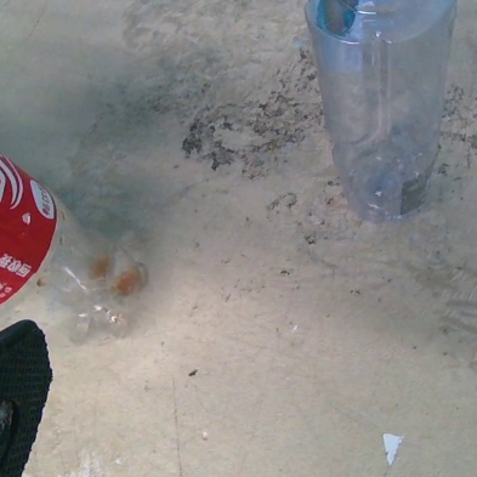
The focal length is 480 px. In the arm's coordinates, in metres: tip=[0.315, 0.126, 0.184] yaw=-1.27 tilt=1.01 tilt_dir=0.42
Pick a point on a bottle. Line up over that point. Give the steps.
Bottle: pixel (382, 3)
Spot straight below the gripper: (341, 412)
Offset right in the picture ≈ 0.034 m
Offset up in the picture ≈ 0.113 m
Picture right, in the arm's axes = (cos(yaw), sin(yaw)) = (cos(-1.27), sin(-1.27)) = (0.296, -0.955)
Picture up, in the arm's axes = (-sin(yaw), cos(yaw)) = (0.955, 0.296)
Move = offset right × picture right + offset up × picture up = 0.034 × (0.296, -0.955) + 0.113 × (0.955, 0.296) = (0.118, 0.001) m
Goal = tip + move = (0.315, 0.126) + (0.118, 0.001) = (0.433, 0.127) m
Length of the move = √(0.118² + 0.001²) = 0.118 m
Already lined up (within 0.02 m)? 0.118 ≥ 0.02, so no
